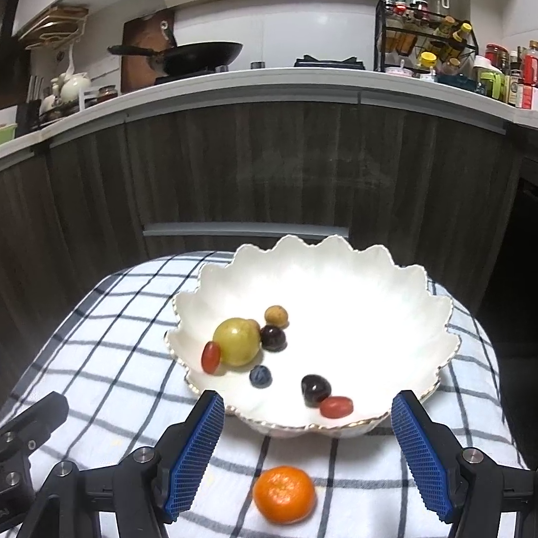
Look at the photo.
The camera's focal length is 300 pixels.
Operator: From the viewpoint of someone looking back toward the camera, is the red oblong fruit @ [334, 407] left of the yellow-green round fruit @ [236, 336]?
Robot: Yes
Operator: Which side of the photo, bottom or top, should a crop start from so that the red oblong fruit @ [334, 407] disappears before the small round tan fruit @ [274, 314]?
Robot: Bottom
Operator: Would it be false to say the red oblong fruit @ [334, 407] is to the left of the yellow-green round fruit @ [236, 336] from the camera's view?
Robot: Yes
